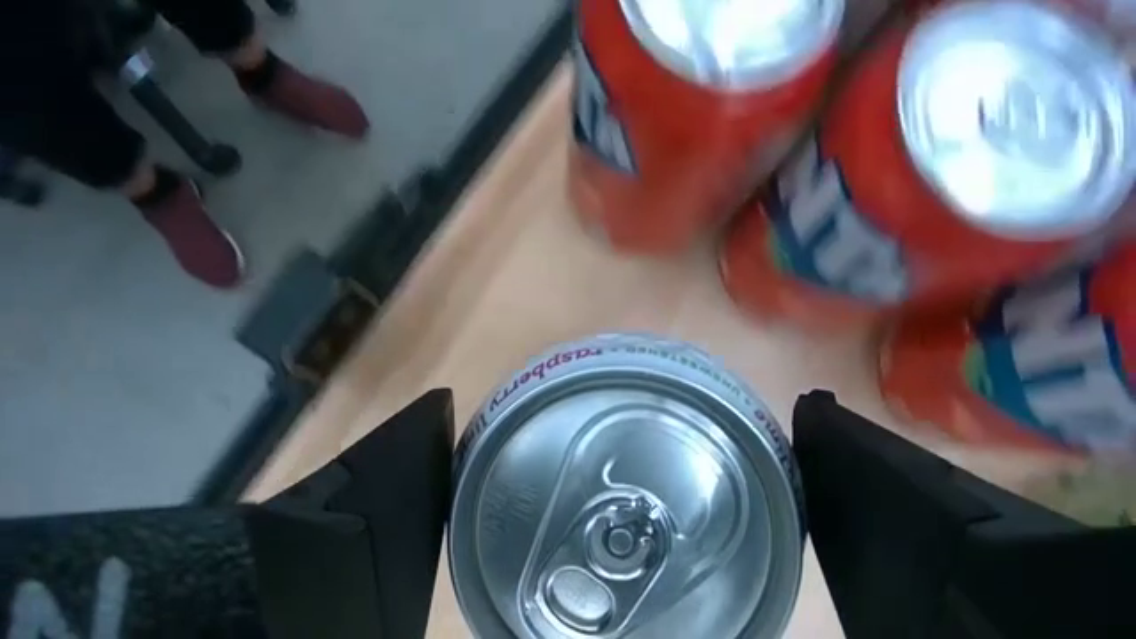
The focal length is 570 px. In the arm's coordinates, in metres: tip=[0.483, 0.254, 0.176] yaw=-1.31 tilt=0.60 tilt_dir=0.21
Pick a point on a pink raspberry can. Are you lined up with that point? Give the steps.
Pink raspberry can: pixel (620, 515)
Spot straight below the gripper: (632, 418)
Error right in the image ≈ -0.003 m
Error up in the image ≈ -0.017 m
Image right, in the arm's axes = (cos(yaw), sin(yaw)) = (cos(-1.31), sin(-1.31)) = (0.258, -0.966)
Image up, in the arm's axes = (-sin(yaw), cos(yaw)) = (0.966, 0.258)
Move = error right × image right + error up × image up = -0.003 × (0.258, -0.966) + (-0.017) × (0.966, 0.258) = (-0.017, -0.001) m
Goal = tip + move = (0.483, 0.254) + (-0.017, -0.001) = (0.466, 0.253) m
Length of the move = √((-0.017)² + (-0.001)²) = 0.017 m
Lined up (within 0.02 m)? 0.017 < 0.02, so yes
